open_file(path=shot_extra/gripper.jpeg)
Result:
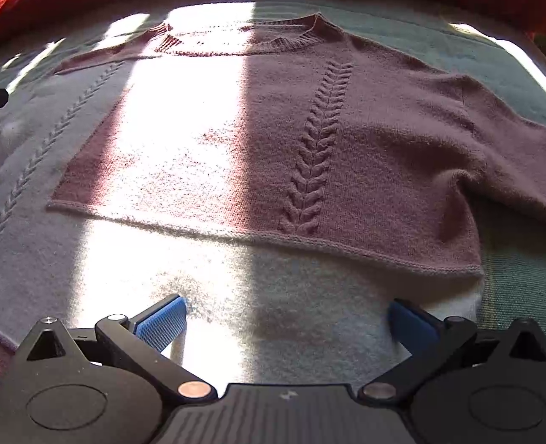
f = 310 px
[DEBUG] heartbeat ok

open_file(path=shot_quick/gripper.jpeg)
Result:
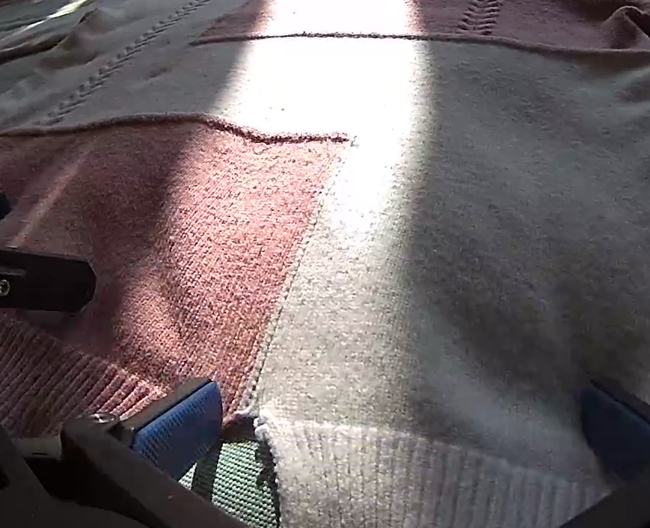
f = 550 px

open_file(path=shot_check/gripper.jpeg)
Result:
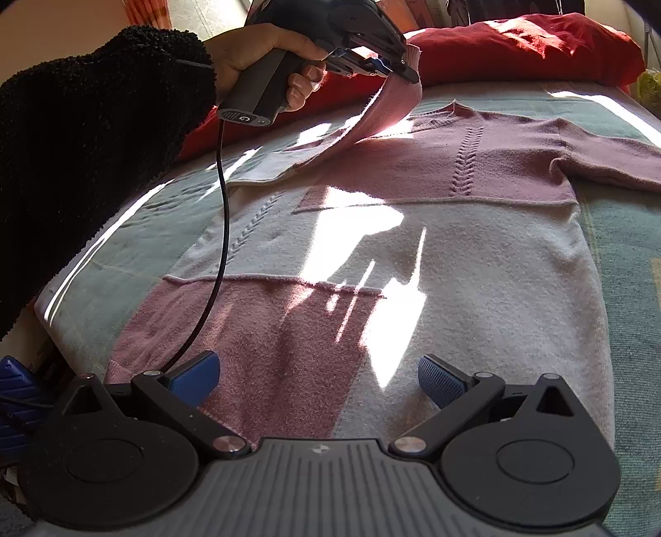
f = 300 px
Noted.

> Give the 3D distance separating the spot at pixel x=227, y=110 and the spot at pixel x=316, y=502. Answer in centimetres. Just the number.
23.8
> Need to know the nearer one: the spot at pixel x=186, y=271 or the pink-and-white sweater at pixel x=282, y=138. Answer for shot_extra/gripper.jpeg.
spot at pixel x=186, y=271
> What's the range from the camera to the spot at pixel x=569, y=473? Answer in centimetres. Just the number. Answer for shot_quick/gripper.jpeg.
11.5
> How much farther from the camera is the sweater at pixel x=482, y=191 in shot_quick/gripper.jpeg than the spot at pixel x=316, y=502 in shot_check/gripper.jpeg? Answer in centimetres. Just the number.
15.0
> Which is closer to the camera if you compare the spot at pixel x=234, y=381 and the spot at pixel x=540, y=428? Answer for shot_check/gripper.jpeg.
spot at pixel x=540, y=428
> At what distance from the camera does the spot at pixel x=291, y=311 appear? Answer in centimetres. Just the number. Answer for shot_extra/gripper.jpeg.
14.4
